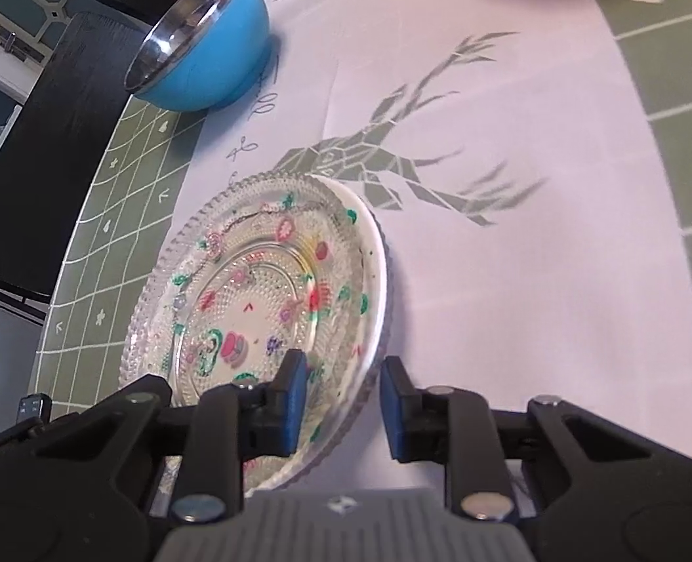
The spot at (260, 347) to the spot at (525, 250), how far (centimetres)?
10.7 cm.
between the spot at (439, 47) and the spot at (550, 252) which is further from camera
The spot at (439, 47).
Please compare the spot at (201, 194) and the spot at (471, 172) and say which is nearer to the camera.
The spot at (471, 172).
I'm wondering how far the spot at (201, 194) is from the spot at (305, 311). (Unit: centimetres)
17.9 cm.
What's the depth of the spot at (260, 347) in this frame (centimetres)?
19.2 cm.
Is it more than 23 cm from the camera to the spot at (305, 311)?
Nope.
Any idea how far the spot at (439, 47) is from the spot at (471, 172) (centimetres)?
8.8 cm.
